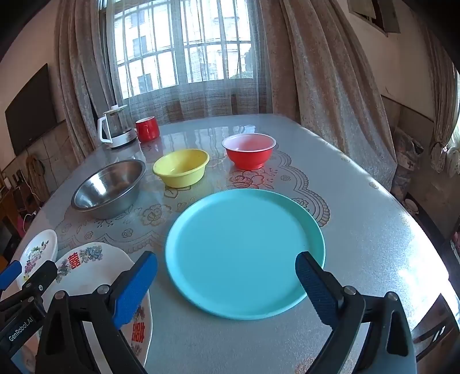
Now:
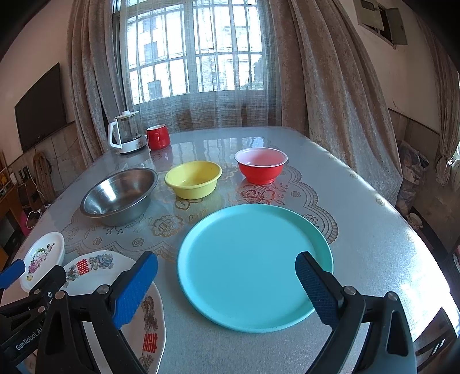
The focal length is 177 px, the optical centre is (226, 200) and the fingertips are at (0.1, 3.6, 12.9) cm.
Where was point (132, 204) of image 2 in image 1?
[120, 195]
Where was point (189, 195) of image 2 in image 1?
[178, 183]
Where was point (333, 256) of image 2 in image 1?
[325, 239]
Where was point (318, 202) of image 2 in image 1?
[308, 185]
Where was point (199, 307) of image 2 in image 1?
[188, 296]
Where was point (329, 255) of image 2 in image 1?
[321, 239]
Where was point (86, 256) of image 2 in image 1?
[77, 249]
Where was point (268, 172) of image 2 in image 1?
[256, 157]
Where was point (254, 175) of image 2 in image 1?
[242, 160]
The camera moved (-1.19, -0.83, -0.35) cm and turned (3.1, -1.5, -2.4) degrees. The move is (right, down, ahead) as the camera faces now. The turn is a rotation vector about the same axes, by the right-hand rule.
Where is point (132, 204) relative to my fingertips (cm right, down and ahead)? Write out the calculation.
Same point in image 1: (120, 195)
Lens distortion: too large to triangulate
Depth by eye: about 25.4 cm
Right of the camera: about -15.0 cm
Down from the camera: about 0.5 cm
Offset = (right, down, depth) - fingertips = (-15.0, 0.5, 25.4) - (0.1, 3.6, 12.9) = (-15.1, -3.1, 12.5) cm
Between the fingers? no
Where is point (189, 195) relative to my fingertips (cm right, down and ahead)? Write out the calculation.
Same point in image 1: (178, 183)
Lens distortion: small
Corrected for the turn = (178, 183) rotated by (-3.1, 1.5, 2.4) degrees = (184, 191)
Disparity in x = 184 - 189 = -5 px, too small to triangulate
Depth by eye: about 33.0 cm
Right of the camera = (x - centre x) * depth / focal length = (189 - 226) * 33.0 / 177 = -6.9 cm
Down from the camera = (y - centre y) * depth / focal length = (195 - 200) * 33.0 / 177 = -0.9 cm
Offset = (right, down, depth) - fingertips = (-6.9, -0.9, 33.0) - (0.1, 3.6, 12.9) = (-7.0, -4.5, 20.1) cm
Between the fingers? no
